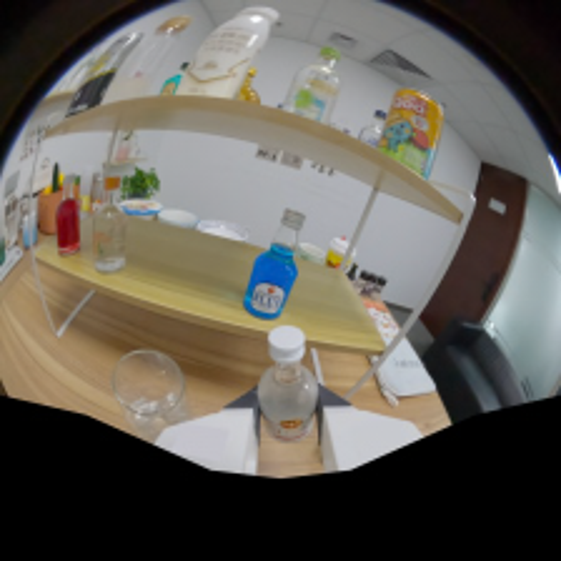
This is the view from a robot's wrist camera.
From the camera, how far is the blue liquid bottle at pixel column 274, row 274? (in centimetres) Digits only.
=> 18.1
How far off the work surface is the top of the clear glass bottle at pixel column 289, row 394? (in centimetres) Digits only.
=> 22.5
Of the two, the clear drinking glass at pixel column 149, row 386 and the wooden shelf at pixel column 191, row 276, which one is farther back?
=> wooden shelf
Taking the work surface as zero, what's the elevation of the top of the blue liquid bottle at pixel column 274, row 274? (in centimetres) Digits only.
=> 25.5
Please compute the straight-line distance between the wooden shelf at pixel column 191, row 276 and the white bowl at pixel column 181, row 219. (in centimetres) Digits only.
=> 43.7
